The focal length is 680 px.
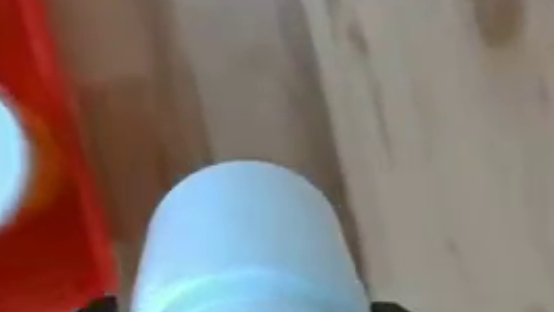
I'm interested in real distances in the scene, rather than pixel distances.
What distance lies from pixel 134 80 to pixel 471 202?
5.05 inches

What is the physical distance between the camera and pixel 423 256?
0.247m

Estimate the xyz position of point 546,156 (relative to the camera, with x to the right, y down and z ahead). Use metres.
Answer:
(0.093, 0.001, 0.249)

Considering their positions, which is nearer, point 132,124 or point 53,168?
point 53,168

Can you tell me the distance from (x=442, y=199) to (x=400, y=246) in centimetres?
2.2

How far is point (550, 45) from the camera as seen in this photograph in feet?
0.822

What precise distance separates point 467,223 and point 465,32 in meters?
0.067

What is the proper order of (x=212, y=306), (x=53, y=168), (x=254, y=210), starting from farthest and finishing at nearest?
(x=53, y=168), (x=254, y=210), (x=212, y=306)

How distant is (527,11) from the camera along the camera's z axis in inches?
9.89

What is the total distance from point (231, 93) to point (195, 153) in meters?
0.025

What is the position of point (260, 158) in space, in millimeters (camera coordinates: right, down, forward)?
(-7, 1, 248)

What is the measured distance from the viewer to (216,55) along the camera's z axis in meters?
0.250

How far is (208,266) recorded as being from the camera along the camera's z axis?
0.292 feet

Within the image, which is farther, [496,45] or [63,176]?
[496,45]

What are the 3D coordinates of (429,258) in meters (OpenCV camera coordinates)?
(0.054, 0.037, 0.247)

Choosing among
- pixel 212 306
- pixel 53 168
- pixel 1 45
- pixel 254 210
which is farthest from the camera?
pixel 1 45

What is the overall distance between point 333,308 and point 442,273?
0.169m

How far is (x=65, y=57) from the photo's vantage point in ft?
0.820

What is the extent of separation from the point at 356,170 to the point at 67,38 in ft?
0.383

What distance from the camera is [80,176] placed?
192 millimetres

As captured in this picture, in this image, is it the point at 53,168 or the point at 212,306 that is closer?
the point at 212,306

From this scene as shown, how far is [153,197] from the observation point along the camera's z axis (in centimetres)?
24.8

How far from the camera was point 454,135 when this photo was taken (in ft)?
0.817
